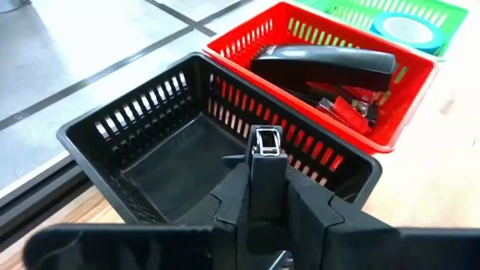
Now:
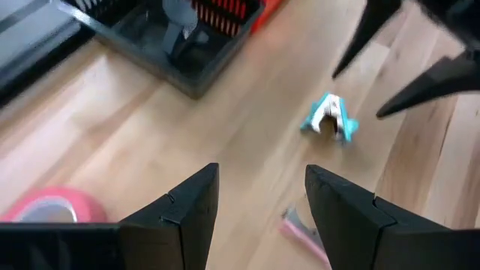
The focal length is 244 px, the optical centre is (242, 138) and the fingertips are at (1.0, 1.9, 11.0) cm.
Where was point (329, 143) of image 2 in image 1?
out of view
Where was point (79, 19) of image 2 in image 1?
[78, 166]
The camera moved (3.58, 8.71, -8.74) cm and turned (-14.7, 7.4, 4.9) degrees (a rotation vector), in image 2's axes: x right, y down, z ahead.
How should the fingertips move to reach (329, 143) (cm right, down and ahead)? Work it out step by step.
Same point in image 1: out of view, so can't triangulate
Depth ≈ 23.4 cm
Right of the camera = (x − centre x) × depth ÷ focal length = (329 − 242) × 23.4 ÷ 244 = 8.3 cm
Down from the camera = (y − centre y) × depth ÷ focal length = (143 − 138) × 23.4 ÷ 244 = 0.5 cm
From the fingertips = (right, down, depth) − fingertips = (8.3, 0.5, 23.4) − (1.0, 1.9, 11.0) = (7.3, -1.4, 12.4) cm
Is that point where the fingertips would close? no
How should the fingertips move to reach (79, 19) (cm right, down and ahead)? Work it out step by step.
Same point in image 1: (78, 166)
Lens distortion: small
With the camera's turn undone = (78, 166) rotated by (14.7, -7.4, -4.9) degrees = (29, 120)
Parallax in y = 120 − 19 = 101 px
Pixels from centre = 120 − 138 = -18 px
Depth = (focal length × move down − pixels from centre × move ahead) ÷ parallax = (244 × 8.71 − (-18) × (-8.74)) ÷ 101 = (2125.24 − 157.32) ÷ 101 = 1967.92 ÷ 101 = 19.5 cm
Right of the camera ≈ -13.2 cm
Down from the camera ≈ -9.6 cm
From the fingertips = (right, down, depth) − fingertips = (-13.2, -9.6, 19.5) − (1.0, 1.9, 11.0) = (-14.2, -11.5, 8.5) cm
Is that point where the fingertips would close? no
